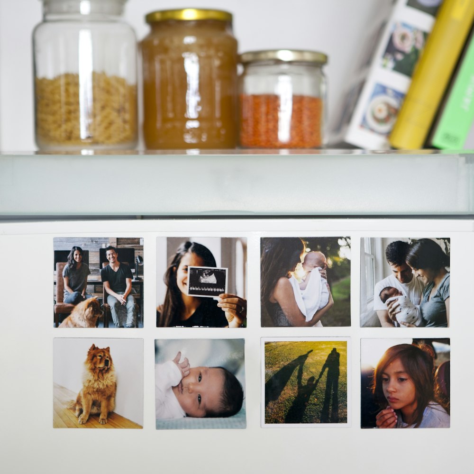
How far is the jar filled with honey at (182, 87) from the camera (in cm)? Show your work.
Opposite edges: (188, 7), (188, 149)
Physical size: about 18.7 cm
Apparent size = 149 - 7 = 142 px
Focal length: about 520 px
Distance = focal length * physical size / apparent size = 520 * 18.7 / 142 = 68.5 cm
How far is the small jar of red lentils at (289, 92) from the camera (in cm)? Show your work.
Opposite edges: (284, 49), (284, 148)
Physical size: about 13.0 cm
Apparent size = 148 - 49 = 99 px
Distance = focal length * physical size / apparent size = 520 * 13.0 / 99 = 68.3 cm
